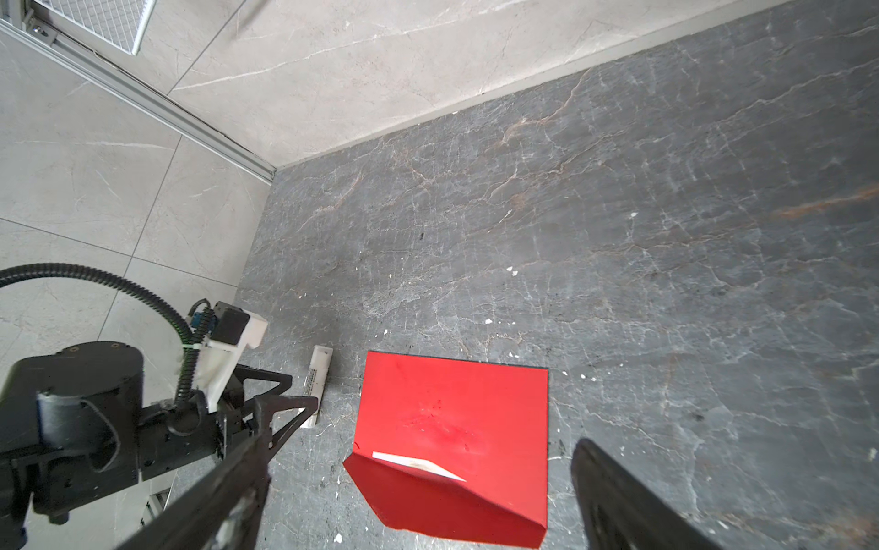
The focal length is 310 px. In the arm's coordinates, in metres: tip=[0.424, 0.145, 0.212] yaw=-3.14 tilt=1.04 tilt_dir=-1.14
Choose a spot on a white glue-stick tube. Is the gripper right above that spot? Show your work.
White glue-stick tube: at (322, 354)
Spot straight below the gripper: (562, 435)
Error right in the image ~ -0.288 m
Error up in the image ~ 0.091 m
Image right, in the arm's axes = (cos(yaw), sin(yaw)) = (cos(-3.14), sin(-3.14)) = (-1.000, -0.002)
Image up, in the arm's axes = (-sin(yaw), cos(yaw)) = (0.002, -1.000)
Move = error right * image right + error up * image up = -0.288 * (-1.000, -0.002) + 0.091 * (0.002, -1.000) = (0.288, -0.090) m
Target = tip + move = (0.424, 0.145) + (0.288, -0.090) = (0.712, 0.055) m
Length of the move = sqrt(0.288**2 + (-0.090)**2) = 0.302 m
Lined up (within 0.02 m)? 0.302 >= 0.02, so no
